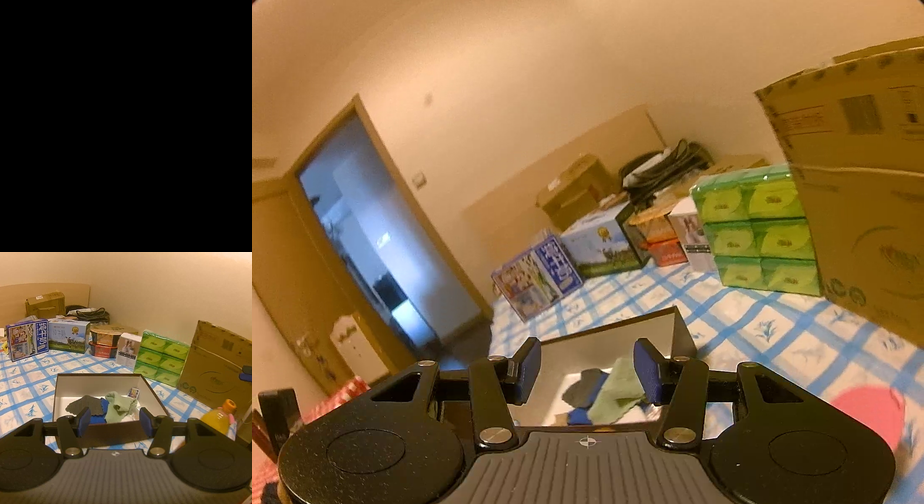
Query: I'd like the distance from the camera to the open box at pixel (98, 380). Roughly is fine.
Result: About 0.56 meters.
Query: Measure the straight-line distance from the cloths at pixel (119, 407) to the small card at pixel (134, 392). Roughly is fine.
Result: About 0.16 meters.
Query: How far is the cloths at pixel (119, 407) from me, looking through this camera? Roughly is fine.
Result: About 0.49 meters.
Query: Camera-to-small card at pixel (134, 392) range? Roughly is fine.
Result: About 0.63 meters.
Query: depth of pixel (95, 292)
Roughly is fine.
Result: About 1.66 meters.
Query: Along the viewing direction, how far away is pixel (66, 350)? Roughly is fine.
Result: About 0.92 meters.
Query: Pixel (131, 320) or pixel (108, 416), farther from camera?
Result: Pixel (131, 320).
